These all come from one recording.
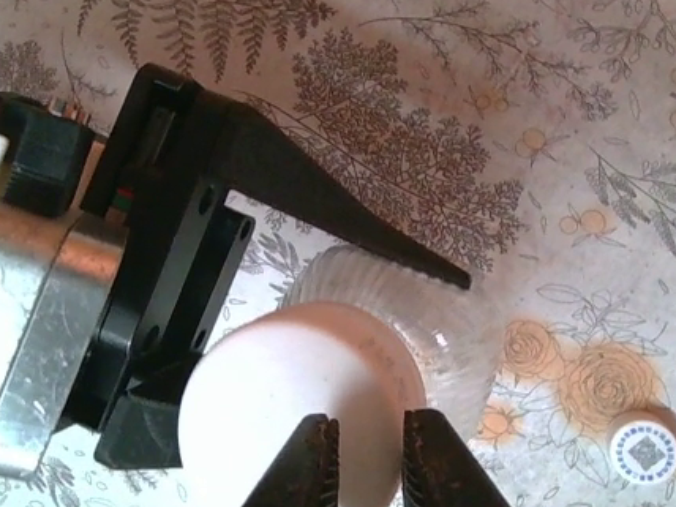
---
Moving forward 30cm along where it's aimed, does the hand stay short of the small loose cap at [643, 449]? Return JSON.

{"answer": false}

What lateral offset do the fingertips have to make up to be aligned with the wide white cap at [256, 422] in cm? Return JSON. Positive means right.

{"right_cm": -1.9}

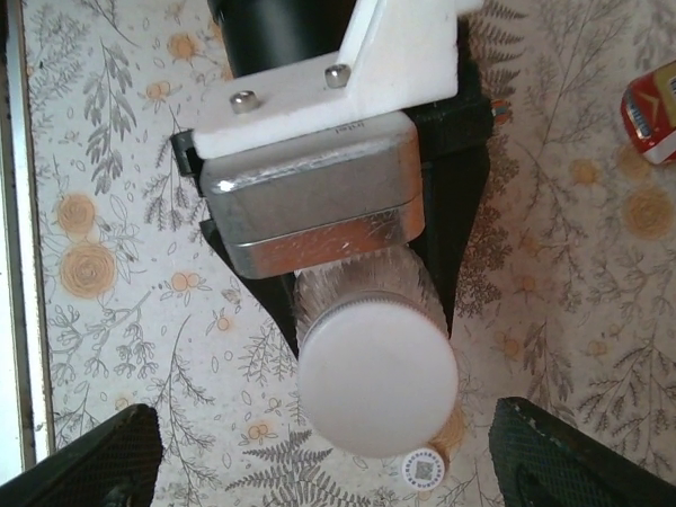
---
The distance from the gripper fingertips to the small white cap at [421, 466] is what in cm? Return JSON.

{"answer_cm": 22.9}

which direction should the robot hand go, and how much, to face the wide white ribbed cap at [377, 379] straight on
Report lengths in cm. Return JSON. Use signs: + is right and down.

{"right_cm": 1.2, "down_cm": -0.5}

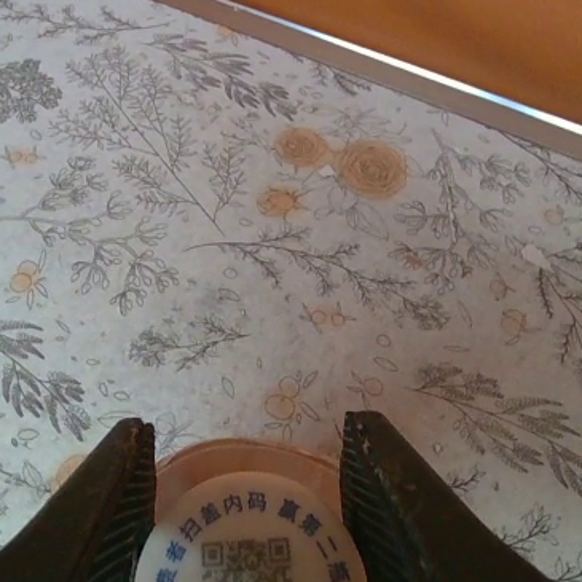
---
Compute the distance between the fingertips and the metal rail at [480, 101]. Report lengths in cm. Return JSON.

{"answer_cm": 33.1}

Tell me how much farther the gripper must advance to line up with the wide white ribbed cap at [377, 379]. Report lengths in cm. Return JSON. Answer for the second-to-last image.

{"answer_cm": 0.8}

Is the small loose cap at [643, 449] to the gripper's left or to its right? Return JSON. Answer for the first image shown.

{"answer": "right"}

